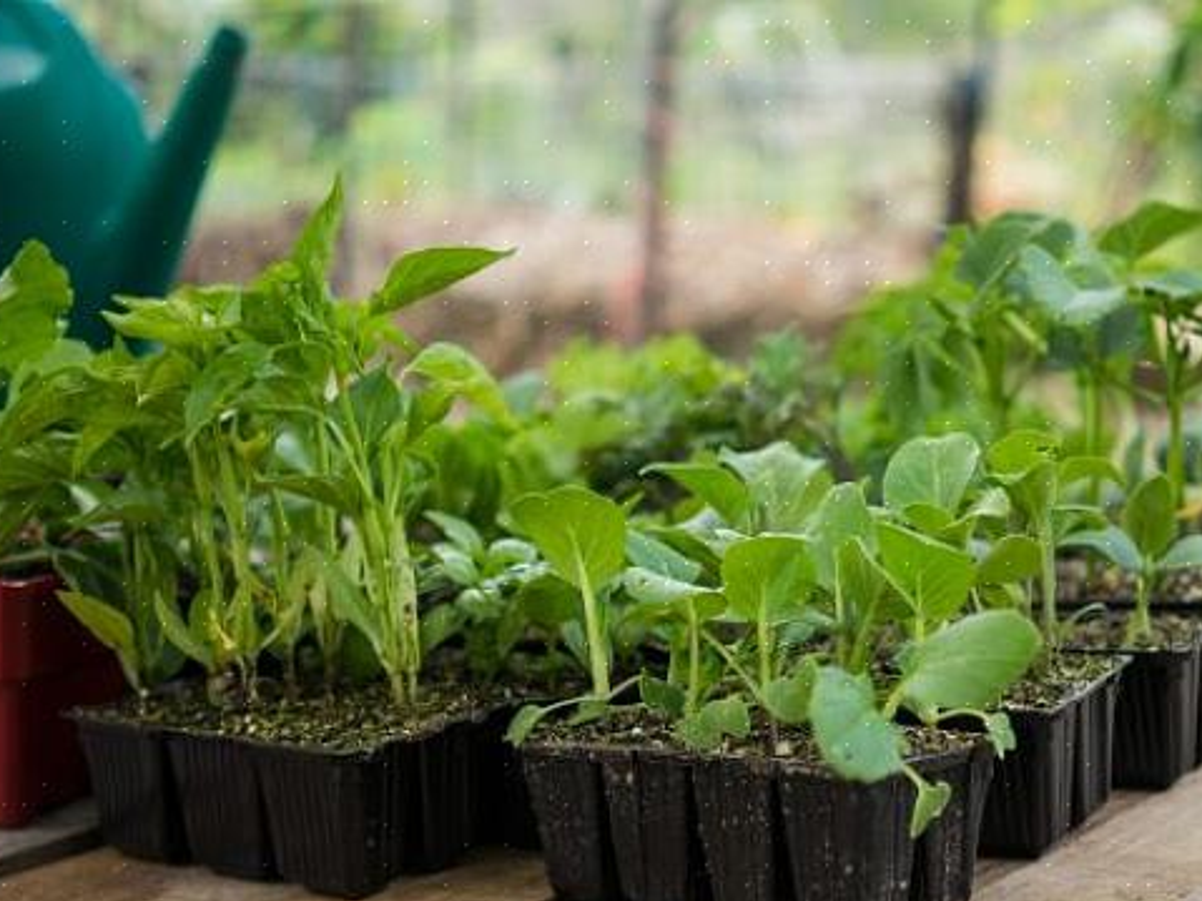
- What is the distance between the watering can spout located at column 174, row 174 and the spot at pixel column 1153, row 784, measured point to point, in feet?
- Close to 2.3 ft.
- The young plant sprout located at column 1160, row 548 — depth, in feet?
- 6.0 ft, roughly.
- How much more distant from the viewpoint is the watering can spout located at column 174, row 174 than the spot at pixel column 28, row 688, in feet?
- Something like 1.0 ft.
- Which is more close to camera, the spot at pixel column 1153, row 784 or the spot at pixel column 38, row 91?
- The spot at pixel column 1153, row 784 is nearer the lens.
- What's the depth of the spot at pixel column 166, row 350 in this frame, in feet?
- It's about 5.2 ft away.
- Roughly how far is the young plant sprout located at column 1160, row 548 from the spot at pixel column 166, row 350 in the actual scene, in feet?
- That's roughly 1.8 ft.
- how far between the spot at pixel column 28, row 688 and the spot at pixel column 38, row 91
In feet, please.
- That's roughly 1.7 ft.
